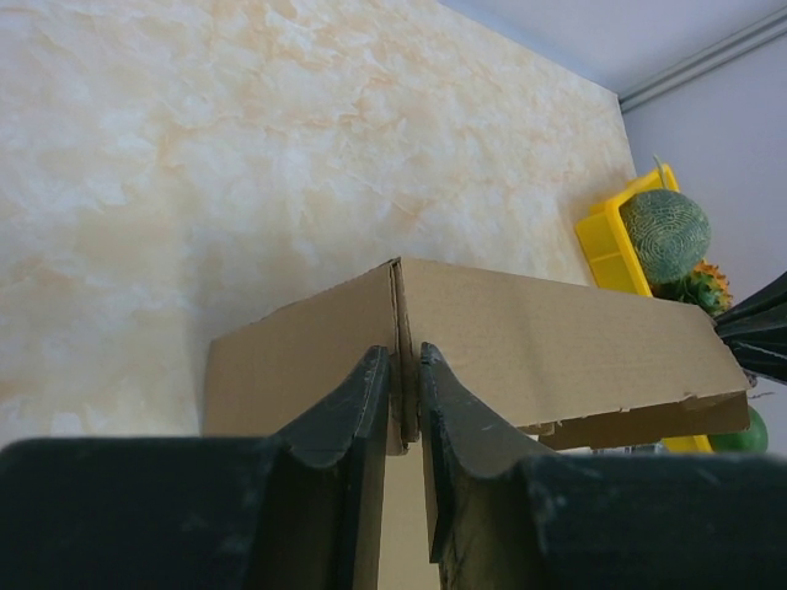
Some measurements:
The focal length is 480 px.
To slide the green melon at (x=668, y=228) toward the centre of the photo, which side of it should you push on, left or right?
Right
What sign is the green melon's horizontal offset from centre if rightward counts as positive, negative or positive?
Positive
